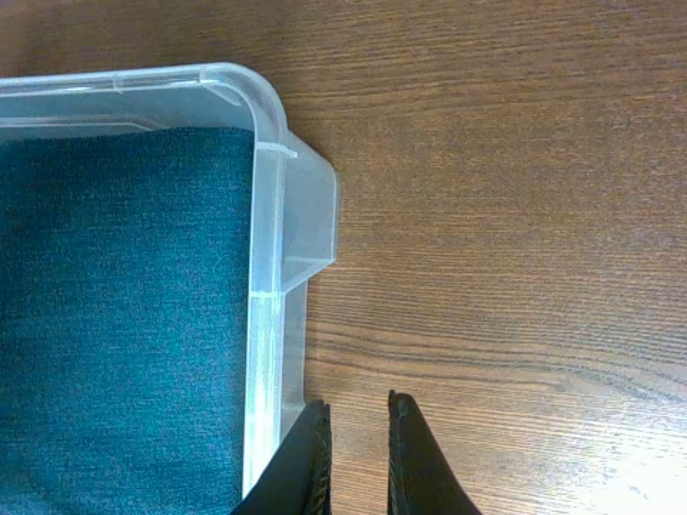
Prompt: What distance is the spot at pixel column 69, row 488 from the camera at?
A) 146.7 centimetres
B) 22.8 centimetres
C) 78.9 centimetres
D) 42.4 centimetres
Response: B

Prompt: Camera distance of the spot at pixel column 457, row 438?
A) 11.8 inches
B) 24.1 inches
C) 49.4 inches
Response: A

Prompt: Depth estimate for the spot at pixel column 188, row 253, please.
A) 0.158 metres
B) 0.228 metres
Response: B

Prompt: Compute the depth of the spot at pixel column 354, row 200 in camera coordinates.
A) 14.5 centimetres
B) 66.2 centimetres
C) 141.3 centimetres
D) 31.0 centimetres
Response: D

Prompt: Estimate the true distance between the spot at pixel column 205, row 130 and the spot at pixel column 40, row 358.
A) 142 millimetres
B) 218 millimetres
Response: A

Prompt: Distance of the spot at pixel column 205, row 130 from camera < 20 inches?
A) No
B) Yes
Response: B

